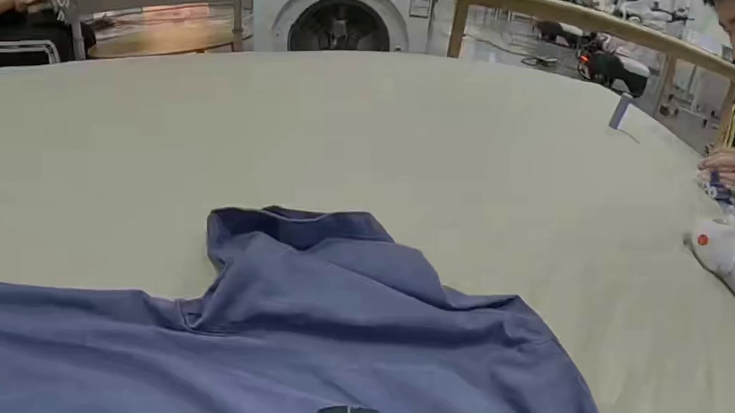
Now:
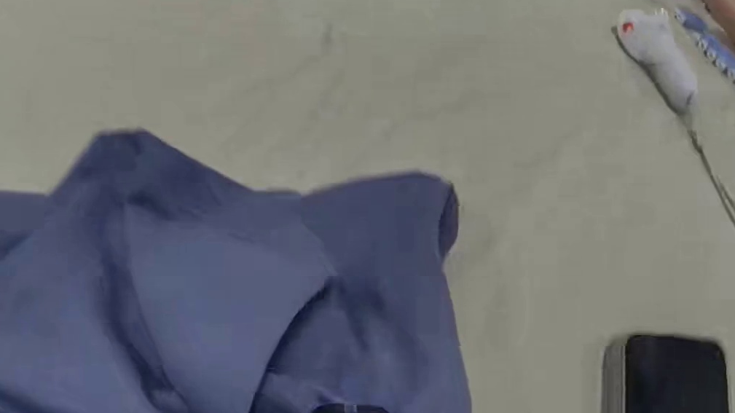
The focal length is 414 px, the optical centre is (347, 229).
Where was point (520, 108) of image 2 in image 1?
[664, 381]
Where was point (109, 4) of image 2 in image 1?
[159, 251]
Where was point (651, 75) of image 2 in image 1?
[728, 285]
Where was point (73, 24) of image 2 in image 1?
[116, 276]
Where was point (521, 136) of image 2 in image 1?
out of view
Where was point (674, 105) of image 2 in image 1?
out of view
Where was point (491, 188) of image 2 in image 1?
out of view
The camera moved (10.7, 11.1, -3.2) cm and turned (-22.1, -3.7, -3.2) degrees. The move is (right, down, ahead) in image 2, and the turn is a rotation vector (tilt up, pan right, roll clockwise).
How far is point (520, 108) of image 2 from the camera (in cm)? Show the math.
Same point in image 1: (664, 381)
Lens distortion: too large to triangulate
Depth ≈ 25.6 cm
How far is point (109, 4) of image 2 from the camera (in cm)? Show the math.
Same point in image 1: (159, 251)
Lens distortion: too large to triangulate
Depth ≈ 31.5 cm
